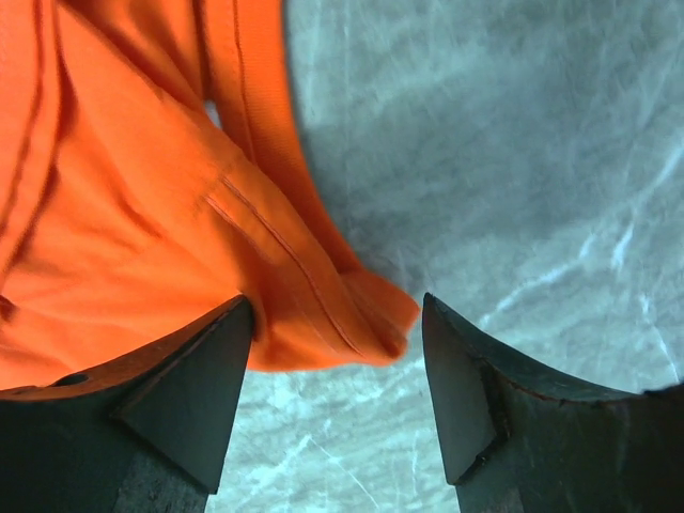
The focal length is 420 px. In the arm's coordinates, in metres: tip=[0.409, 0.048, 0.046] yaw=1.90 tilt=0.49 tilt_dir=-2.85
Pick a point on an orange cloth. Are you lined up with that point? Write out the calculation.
Orange cloth: at (145, 214)
Going straight down, the gripper lands at: (335, 305)
Error right in the image ≈ -0.066 m
Error up in the image ≈ 0.031 m
Image right, in the arm's axes = (cos(yaw), sin(yaw)) = (cos(1.90), sin(1.90)) = (-0.323, 0.946)
Image up, in the arm's axes = (-sin(yaw), cos(yaw)) = (-0.946, -0.323)
Move = error right × image right + error up × image up = -0.066 × (-0.323, 0.946) + 0.031 × (-0.946, -0.323) = (-0.008, -0.072) m
Target = tip + move = (0.409, 0.048) + (-0.008, -0.072) = (0.401, -0.024) m
Length of the move = √((-0.008)² + (-0.072)²) = 0.072 m
Lined up (within 0.02 m)? 0.072 ≥ 0.02, so no
